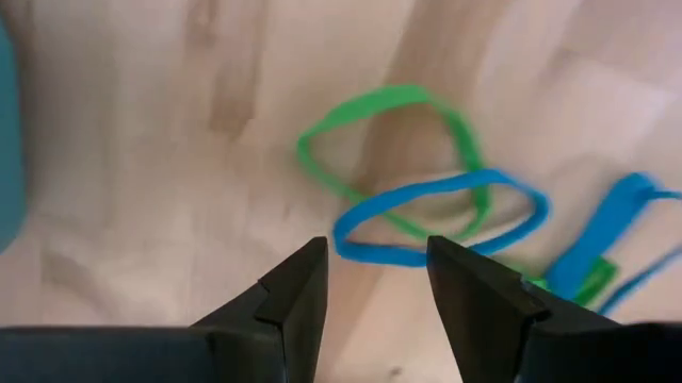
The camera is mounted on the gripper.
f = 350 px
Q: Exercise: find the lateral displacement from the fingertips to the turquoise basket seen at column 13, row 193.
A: 11.1 cm to the left, approximately.
